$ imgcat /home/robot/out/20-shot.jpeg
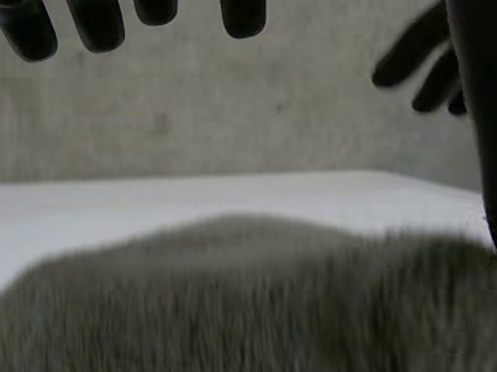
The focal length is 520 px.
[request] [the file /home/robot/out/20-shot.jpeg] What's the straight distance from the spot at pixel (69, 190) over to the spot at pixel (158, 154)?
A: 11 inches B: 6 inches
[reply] B
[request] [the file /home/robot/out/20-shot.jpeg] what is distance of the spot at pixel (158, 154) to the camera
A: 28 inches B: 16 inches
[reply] A
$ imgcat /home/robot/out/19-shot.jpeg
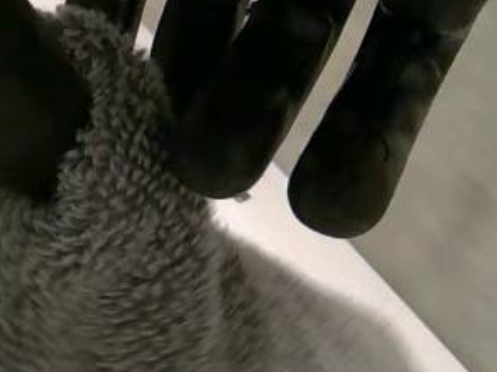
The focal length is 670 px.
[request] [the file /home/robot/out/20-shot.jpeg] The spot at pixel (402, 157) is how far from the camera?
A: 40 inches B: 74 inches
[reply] A
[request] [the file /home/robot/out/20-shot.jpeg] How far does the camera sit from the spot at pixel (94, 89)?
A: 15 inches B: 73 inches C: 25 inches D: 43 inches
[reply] C
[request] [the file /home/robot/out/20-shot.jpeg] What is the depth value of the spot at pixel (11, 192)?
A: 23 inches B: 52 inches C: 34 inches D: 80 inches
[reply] A
